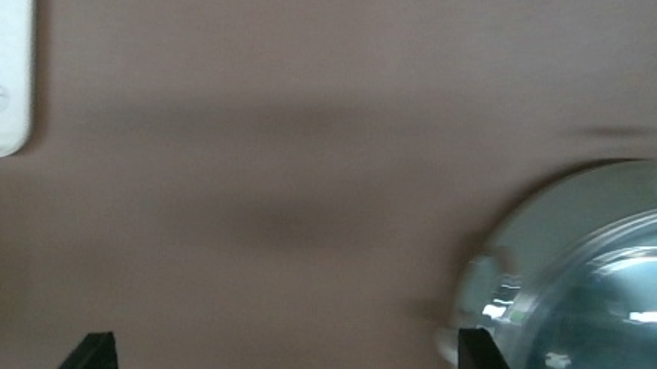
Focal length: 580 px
- remaining gripper advance to the pot @ <636, 295>: 0.22 metres
- the pot @ <636, 295> lateral offset from jaws: right: 0.23 metres
